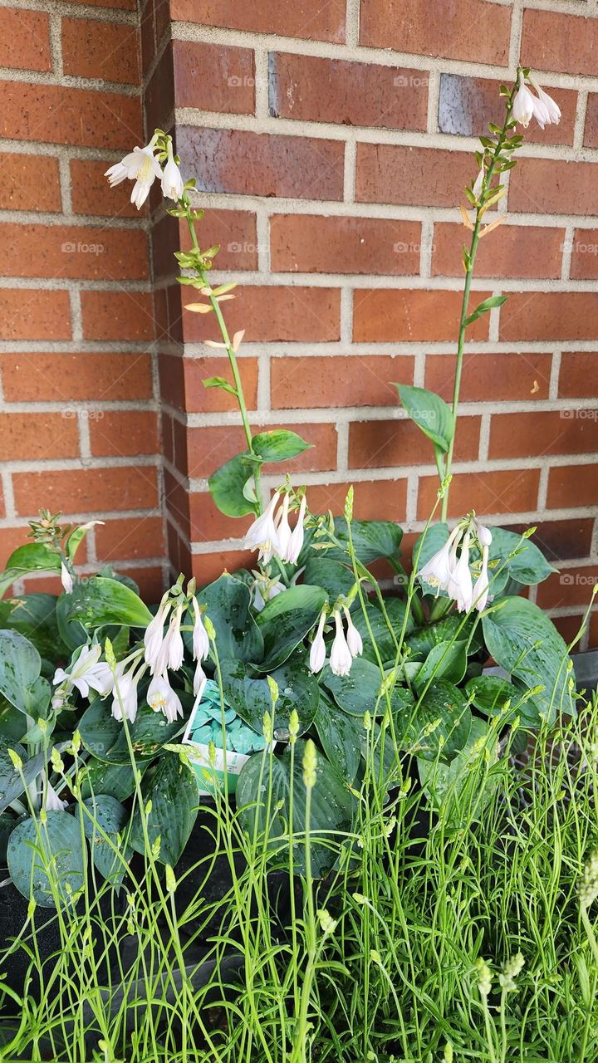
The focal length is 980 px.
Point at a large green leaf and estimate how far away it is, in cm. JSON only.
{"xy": [280, 801], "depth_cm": 92.1}
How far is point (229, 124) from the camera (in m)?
1.12
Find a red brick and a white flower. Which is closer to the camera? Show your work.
Red brick: at (262, 164), depth ≈ 114.6 cm
White flower: at (462, 580), depth ≈ 96.1 cm
Depths: 96.1 < 114.6
Closer to the camera: white flower
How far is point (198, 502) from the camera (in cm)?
122.8
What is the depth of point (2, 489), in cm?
130.0
